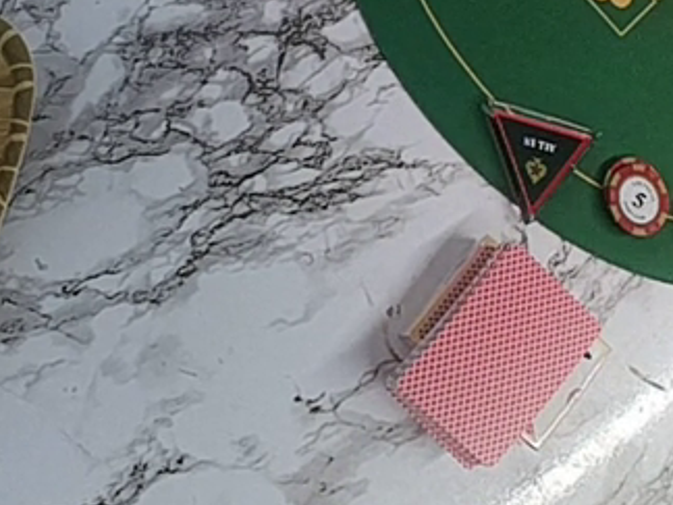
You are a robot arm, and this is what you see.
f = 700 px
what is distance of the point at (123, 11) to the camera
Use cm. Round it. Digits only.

36

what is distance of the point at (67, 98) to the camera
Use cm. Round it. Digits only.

35

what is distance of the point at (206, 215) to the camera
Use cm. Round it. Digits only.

35

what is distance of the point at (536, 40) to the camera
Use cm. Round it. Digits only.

38

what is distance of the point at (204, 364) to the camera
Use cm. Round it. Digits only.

34

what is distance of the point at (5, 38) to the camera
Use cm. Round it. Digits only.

31

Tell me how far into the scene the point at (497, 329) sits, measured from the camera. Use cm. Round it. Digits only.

32

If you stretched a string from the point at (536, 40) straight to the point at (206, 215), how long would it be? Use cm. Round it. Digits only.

21

